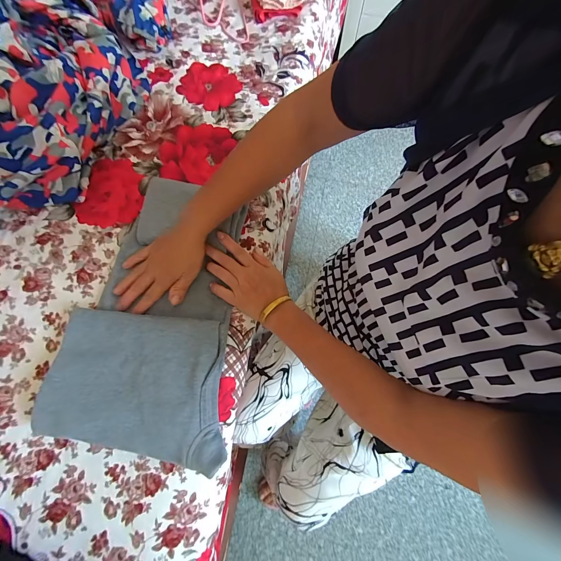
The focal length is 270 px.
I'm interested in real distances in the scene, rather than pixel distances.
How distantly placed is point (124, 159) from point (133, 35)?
0.248 m

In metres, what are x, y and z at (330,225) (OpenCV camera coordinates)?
(0.181, -0.198, 0.977)

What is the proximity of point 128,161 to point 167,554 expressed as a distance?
0.577m

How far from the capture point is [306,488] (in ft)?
1.310

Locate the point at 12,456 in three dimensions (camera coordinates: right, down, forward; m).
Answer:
(-0.348, 0.229, 0.370)

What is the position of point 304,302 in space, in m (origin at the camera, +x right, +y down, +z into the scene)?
(0.044, 0.040, 0.495)

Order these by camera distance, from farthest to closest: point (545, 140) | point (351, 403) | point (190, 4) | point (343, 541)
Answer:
point (343, 541) → point (190, 4) → point (351, 403) → point (545, 140)

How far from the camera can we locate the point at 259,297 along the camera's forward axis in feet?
1.349

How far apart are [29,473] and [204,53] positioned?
0.743 m

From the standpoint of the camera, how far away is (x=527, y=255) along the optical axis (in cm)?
15.5

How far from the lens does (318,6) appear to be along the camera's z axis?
22.95 inches

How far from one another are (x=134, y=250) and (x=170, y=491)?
334 mm

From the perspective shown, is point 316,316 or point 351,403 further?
point 316,316

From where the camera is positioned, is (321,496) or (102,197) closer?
(321,496)

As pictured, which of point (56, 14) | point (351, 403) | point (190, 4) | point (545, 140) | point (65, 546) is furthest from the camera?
point (190, 4)

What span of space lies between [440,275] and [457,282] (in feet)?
0.043

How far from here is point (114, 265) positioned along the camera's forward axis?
0.436 metres

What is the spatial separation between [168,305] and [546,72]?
0.427 metres

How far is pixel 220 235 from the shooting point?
415 mm

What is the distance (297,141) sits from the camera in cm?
33.8

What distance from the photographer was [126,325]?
1.247ft

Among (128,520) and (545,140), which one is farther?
(128,520)

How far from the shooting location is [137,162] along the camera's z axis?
489 millimetres
